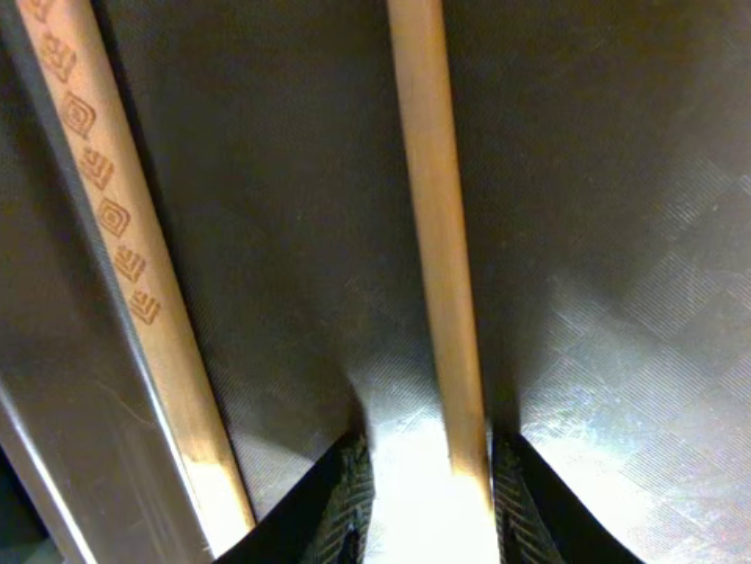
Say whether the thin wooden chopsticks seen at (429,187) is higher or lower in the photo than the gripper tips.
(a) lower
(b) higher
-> (b)
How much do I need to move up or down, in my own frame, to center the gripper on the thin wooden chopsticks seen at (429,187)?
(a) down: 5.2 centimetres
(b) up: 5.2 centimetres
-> (b)
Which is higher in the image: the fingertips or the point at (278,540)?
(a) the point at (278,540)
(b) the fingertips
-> (b)
